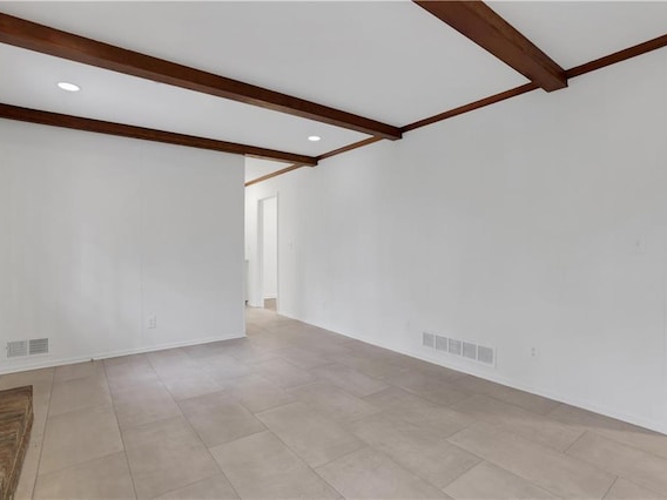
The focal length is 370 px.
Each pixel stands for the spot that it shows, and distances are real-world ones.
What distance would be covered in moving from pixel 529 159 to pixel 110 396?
4.25 meters

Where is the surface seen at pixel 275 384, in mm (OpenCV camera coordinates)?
(-549, 1278, 3539)

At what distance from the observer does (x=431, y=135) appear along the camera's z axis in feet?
13.6

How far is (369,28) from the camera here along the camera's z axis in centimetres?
241

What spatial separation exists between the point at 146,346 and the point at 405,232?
3517 millimetres

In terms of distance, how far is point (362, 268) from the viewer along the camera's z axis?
16.8 feet

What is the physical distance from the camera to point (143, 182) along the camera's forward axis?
15.4ft

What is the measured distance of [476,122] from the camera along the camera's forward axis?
12.1 ft

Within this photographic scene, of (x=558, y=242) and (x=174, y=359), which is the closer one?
(x=558, y=242)

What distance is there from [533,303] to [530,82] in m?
1.92

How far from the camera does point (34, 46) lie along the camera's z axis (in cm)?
247

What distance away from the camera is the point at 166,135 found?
464 cm

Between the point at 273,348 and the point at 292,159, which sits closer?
the point at 273,348

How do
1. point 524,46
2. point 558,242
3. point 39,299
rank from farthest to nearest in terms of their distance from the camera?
point 39,299, point 558,242, point 524,46

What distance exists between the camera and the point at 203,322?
511 cm

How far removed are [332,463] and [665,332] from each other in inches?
95.9

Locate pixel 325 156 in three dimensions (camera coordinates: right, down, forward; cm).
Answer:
(-11, -145, 576)

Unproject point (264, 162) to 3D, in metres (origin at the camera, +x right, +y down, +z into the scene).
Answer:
(-1.15, -1.47, 6.25)

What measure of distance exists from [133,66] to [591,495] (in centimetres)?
393

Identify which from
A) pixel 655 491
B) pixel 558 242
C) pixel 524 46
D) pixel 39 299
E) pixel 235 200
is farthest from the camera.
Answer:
pixel 235 200

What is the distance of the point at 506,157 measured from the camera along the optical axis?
3.42 meters

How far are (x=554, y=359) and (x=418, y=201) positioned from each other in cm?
212

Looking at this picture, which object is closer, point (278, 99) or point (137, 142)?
point (278, 99)
